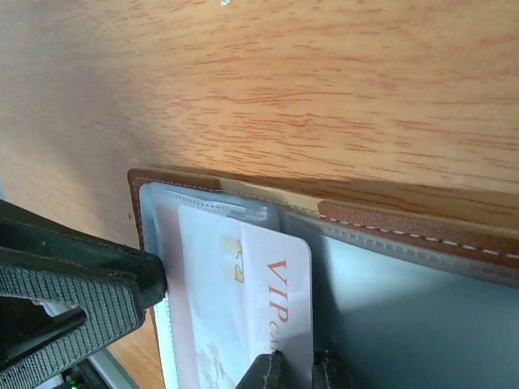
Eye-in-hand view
(1) If this photo were printed on thin paper and viewed from the back against a light, which side would the card holder at pixel x=473, y=328 be on, left or right?
Solution: Left.
(2) Could the gripper sweep through the whole left half of the photo and hit the part of the card holder at pixel x=473, y=328?
Solution: No.
